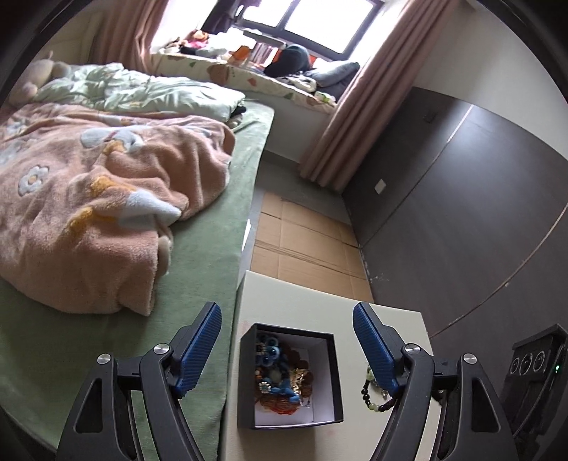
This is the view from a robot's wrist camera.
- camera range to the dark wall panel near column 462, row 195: 727 mm
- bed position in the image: column 107, row 177
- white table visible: Yes
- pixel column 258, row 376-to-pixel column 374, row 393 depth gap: 64 mm
